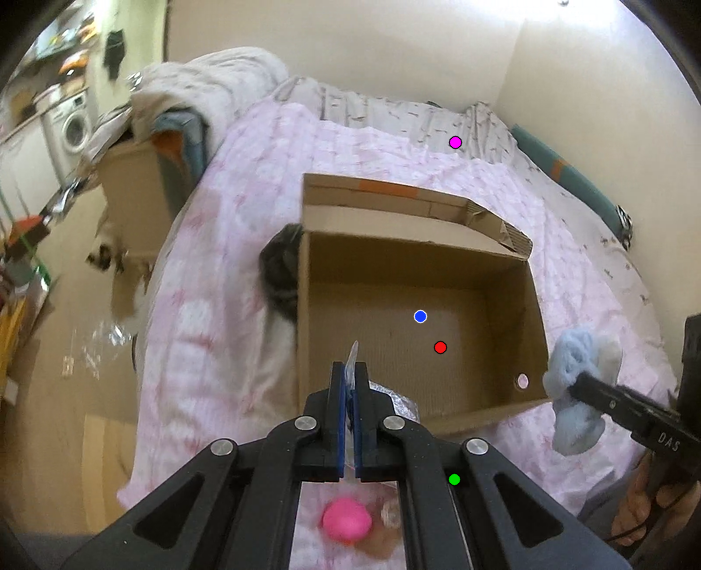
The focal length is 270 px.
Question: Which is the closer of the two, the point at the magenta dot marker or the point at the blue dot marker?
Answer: the point at the blue dot marker

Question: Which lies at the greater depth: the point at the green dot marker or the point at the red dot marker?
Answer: The point at the red dot marker, I'd say.

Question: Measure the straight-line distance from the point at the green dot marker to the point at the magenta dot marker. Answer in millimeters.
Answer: Estimated: 1293 mm.

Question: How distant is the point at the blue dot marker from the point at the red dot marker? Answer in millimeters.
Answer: Somewhere around 49 mm.

